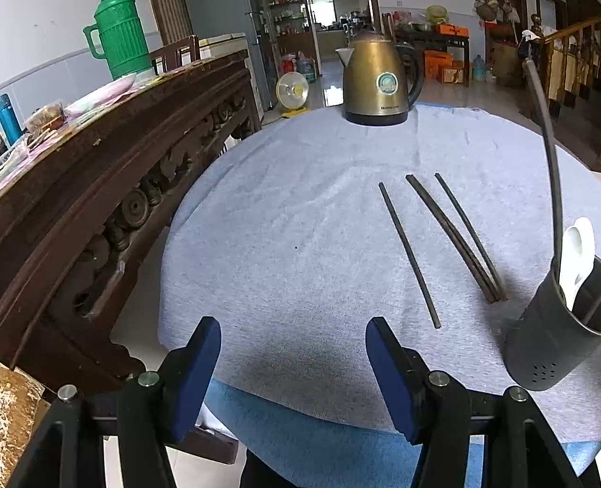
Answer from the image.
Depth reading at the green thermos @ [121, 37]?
20.7 in
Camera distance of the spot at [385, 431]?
7.1 in
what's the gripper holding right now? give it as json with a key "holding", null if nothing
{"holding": null}
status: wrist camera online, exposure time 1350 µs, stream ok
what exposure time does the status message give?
the exposure time is 1350 µs.
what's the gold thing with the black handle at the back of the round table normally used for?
it's a kettle, normally used for boiling water.
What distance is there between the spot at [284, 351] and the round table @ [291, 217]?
7.6 in
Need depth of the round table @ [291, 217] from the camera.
15.3 in
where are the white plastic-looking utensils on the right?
they're standing in the dark grey cup with small holes in it.
